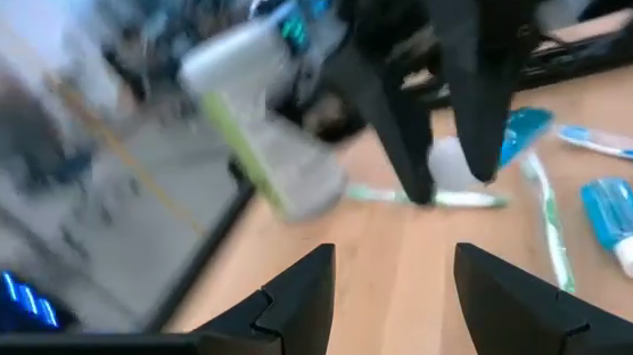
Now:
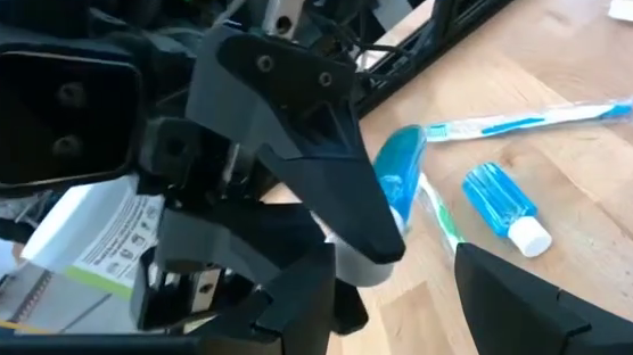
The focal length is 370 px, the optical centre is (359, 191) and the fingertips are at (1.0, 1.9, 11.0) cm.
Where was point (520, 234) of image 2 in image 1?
[629, 252]
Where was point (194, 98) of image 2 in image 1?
out of view
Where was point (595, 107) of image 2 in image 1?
out of view
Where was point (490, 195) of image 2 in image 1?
[610, 205]
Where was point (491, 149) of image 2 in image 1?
[627, 170]
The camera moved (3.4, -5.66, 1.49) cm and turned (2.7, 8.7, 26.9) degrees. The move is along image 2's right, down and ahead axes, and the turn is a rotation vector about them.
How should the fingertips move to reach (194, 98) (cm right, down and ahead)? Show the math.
Same point in image 1: out of view, so can't triangulate
Estimated depth: about 10.8 cm
Right of the camera = (x - centre x) * depth / focal length = (194 - 359) * 10.8 / 370 = -4.8 cm
Down from the camera = (y - centre y) * depth / focal length = (98 - 191) * 10.8 / 370 = -2.7 cm
Offset = (right, down, depth) - fingertips = (-4.8, -2.7, 10.8) - (1.0, 1.9, 11.0) = (-5.8, -4.6, -0.2) cm
Would closing now pinch that exact spot? no
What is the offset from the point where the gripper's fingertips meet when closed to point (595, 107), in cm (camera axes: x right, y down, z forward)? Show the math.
Same point in image 1: out of view, so can't triangulate
Estimated depth: about 28.7 cm
Right of the camera: about 18.6 cm
Down from the camera: about -6.6 cm
Offset = (right, down, depth) - fingertips = (18.6, -6.6, 28.7) - (1.0, 1.9, 11.0) = (17.6, -8.5, 17.7) cm
Would closing now pinch that exact spot? no
